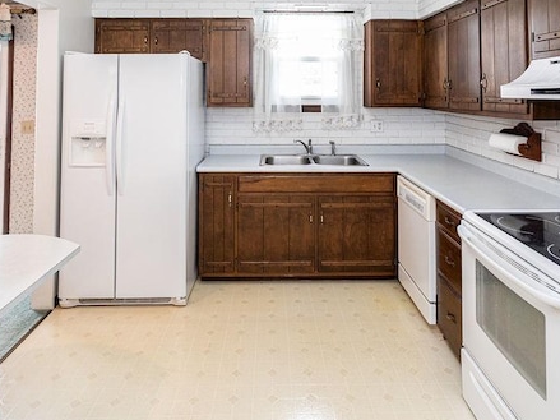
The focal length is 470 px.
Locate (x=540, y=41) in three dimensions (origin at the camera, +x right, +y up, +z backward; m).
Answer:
(1.28, 0.83, -2.22)

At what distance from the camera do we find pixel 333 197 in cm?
378

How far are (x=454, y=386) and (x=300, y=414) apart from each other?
2.63 feet

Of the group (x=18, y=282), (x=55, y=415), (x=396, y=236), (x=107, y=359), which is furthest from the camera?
(x=396, y=236)

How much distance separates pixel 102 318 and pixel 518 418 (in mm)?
2647

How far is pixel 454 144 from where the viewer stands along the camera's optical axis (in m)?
4.18

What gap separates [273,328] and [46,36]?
2.57 metres

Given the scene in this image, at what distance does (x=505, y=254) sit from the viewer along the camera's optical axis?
5.67 ft

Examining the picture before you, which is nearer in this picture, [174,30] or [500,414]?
[500,414]

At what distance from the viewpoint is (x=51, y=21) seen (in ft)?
11.2

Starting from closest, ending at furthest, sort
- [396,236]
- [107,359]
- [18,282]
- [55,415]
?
[18,282]
[55,415]
[107,359]
[396,236]

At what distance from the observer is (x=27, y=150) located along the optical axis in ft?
13.0

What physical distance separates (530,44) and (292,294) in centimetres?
233

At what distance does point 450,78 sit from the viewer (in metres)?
3.40

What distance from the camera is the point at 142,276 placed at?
351 centimetres

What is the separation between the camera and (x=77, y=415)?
2.27 metres

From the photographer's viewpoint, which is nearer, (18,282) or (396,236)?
(18,282)

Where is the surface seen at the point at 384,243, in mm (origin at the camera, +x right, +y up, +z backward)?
(852, -267, -3808)

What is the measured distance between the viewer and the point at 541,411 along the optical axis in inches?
60.2

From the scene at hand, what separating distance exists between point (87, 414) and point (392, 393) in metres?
1.43

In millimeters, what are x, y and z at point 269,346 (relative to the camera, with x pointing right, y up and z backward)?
(-55, -807, -2859)

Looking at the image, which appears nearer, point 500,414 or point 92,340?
point 500,414

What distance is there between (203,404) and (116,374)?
1.89ft
